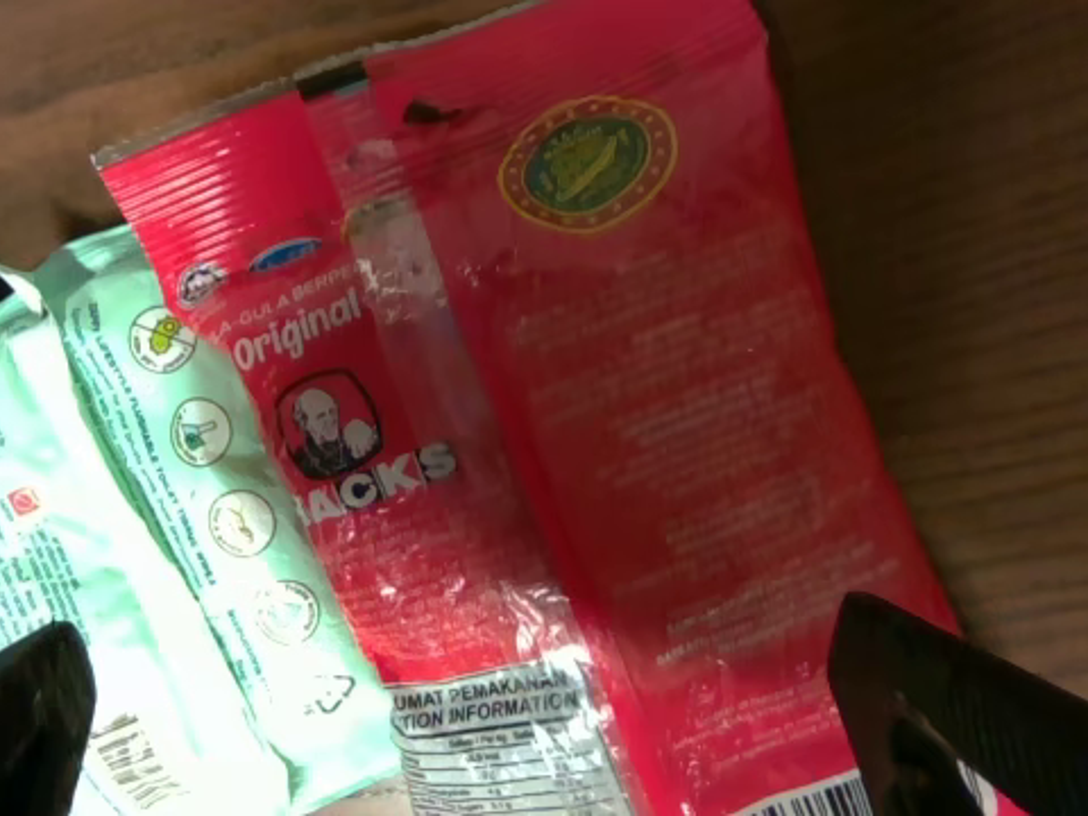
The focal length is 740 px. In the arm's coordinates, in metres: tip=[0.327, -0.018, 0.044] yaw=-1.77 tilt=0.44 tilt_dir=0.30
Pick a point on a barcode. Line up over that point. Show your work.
Barcode: at (123, 749)
Where the gripper would land: (477, 611)
Error right in the image: about -0.074 m
Error up in the image: about -0.037 m
Image right, in the arm's axes = (cos(yaw), sin(yaw)) = (cos(-1.77), sin(-1.77)) = (-0.198, -0.980)
Image up, in the arm's axes = (-sin(yaw), cos(yaw)) = (0.980, -0.198)
Move = error right * image right + error up * image up = -0.074 * (-0.198, -0.980) + (-0.037) * (0.980, -0.198) = (-0.022, 0.080) m
Goal = tip + move = (0.327, -0.018) + (-0.022, 0.080) = (0.305, 0.062) m
Length of the move = sqrt((-0.022)^2 + 0.080^2) = 0.083 m
Already lined up (within 0.02 m)? 0.083 >= 0.02, so no
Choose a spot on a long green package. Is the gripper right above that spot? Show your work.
Long green package: at (64, 563)
Where the gripper would land: (477, 611)
Error right in the image: about -0.084 m
Error up in the image: about 0.000 m
Image right, in the arm's axes = (cos(yaw), sin(yaw)) = (cos(-1.77), sin(-1.77)) = (-0.198, -0.980)
Image up, in the arm's axes = (-sin(yaw), cos(yaw)) = (0.980, -0.198)
Move = error right * image right + error up * image up = -0.084 * (-0.198, -0.980) + 0.000 * (0.980, -0.198) = (0.017, 0.082) m
Goal = tip + move = (0.327, -0.018) + (0.017, 0.082) = (0.344, 0.064) m
Length of the move = sqrt(0.017^2 + 0.082^2) = 0.084 m
Lined up (within 0.02 m)? 0.084 >= 0.02, so no
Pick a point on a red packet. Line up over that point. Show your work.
Red packet: at (472, 230)
Where the gripper would land: (477, 611)
Error right in the image: about -0.001 m
Error up in the image: about 0.061 m
Image right, in the arm's axes = (cos(yaw), sin(yaw)) = (cos(-1.77), sin(-1.77)) = (-0.198, -0.980)
Image up, in the arm's axes = (-sin(yaw), cos(yaw)) = (0.980, -0.198)
Move = error right * image right + error up * image up = -0.001 * (-0.198, -0.980) + 0.061 * (0.980, -0.198) = (0.060, -0.011) m
Goal = tip + move = (0.327, -0.018) + (0.060, -0.011) = (0.387, -0.029) m
Length of the move = sqrt(0.060^2 + (-0.011)^2) = 0.061 m
Already lined up (within 0.02 m)? 0.061 >= 0.02, so no
